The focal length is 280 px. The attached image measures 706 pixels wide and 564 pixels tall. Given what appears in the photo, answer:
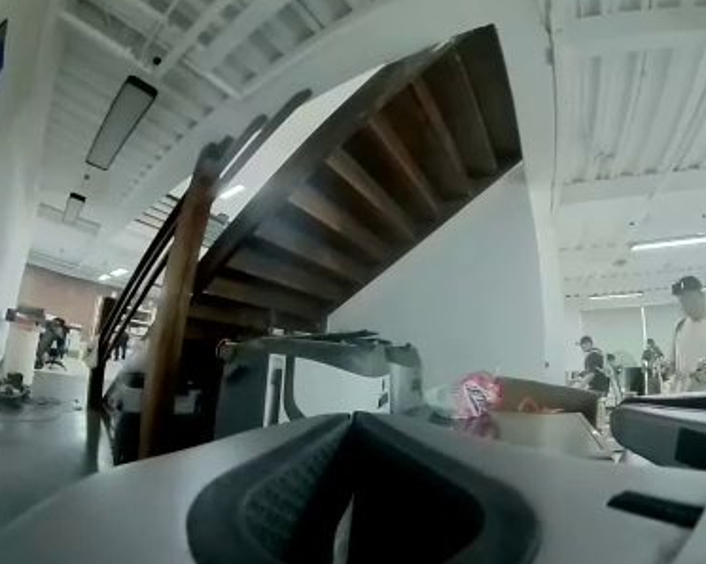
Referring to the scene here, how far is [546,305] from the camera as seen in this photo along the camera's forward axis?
1.875m

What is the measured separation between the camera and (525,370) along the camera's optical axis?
1.825 m

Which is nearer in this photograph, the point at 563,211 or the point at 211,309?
the point at 211,309

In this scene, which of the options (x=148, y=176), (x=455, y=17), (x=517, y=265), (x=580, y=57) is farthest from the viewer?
(x=148, y=176)

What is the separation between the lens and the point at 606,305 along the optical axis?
196.49 inches

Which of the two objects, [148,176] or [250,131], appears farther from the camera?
[148,176]

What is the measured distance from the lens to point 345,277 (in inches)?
92.15

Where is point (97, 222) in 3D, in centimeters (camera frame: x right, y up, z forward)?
(-414.1, 94.5, 363.9)

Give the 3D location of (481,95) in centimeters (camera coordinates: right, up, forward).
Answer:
(81.8, 117.1, 152.1)

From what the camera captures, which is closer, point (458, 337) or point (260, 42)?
point (260, 42)

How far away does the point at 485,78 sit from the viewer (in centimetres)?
139.1

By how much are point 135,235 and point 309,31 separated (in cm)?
468.9

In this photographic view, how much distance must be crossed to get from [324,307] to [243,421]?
167.2cm

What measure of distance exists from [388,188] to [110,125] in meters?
2.026

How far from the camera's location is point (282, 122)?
1526mm

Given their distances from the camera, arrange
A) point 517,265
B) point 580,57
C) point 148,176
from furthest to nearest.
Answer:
point 148,176 > point 517,265 > point 580,57

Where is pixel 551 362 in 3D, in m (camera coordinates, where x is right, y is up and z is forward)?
(1.471, -0.603, 1.848)

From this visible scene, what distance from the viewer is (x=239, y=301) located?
2.055 metres

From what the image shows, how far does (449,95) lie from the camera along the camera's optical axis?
1437mm

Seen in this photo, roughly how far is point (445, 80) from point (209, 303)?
214.5 cm

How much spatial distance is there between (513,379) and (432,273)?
1089 mm

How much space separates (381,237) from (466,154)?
3.040 ft

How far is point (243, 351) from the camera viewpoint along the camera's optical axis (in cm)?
116.4
